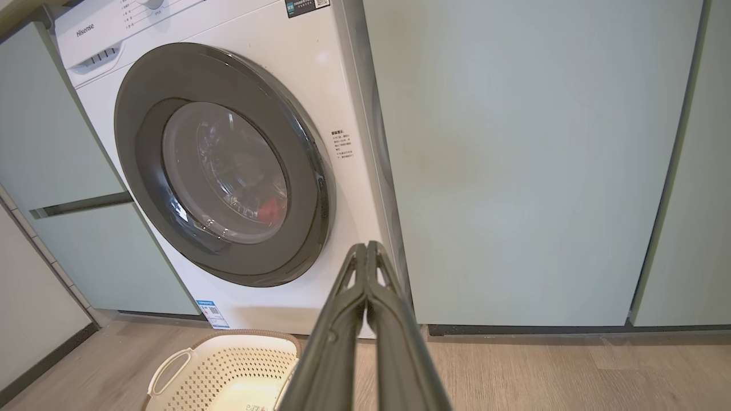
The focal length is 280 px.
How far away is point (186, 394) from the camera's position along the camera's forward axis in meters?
0.59

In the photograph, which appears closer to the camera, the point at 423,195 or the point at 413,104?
the point at 413,104

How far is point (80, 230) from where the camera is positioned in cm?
79.3

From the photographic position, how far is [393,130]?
0.45 m

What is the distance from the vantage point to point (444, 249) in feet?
1.72

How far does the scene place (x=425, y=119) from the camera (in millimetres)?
429

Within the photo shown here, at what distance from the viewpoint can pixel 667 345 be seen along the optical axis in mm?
540

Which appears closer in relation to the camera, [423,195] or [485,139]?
[485,139]

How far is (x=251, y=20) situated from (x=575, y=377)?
0.87 metres

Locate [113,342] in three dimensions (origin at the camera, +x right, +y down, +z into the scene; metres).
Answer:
(-0.895, 0.497, 0.948)

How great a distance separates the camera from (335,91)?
0.43 metres

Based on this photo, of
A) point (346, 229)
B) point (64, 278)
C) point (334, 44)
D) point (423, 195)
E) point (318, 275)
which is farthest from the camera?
point (64, 278)

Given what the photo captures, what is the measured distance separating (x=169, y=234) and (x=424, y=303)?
1.996 feet

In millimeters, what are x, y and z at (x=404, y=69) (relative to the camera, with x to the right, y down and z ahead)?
(58, -196, 405)

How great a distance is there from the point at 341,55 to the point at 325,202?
0.24 meters

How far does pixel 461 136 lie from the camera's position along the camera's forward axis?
16.89 inches

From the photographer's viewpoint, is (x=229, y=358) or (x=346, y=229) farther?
(x=229, y=358)

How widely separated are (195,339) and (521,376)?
0.92 m

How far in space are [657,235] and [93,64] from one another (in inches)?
41.65

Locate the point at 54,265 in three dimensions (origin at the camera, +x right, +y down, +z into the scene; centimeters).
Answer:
(-111.2, 22.2, 93.6)

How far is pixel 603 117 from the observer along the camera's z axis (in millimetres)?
379

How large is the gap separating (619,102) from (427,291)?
0.45 meters

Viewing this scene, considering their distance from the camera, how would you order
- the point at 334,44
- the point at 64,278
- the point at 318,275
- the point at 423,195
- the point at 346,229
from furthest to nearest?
1. the point at 64,278
2. the point at 318,275
3. the point at 346,229
4. the point at 423,195
5. the point at 334,44
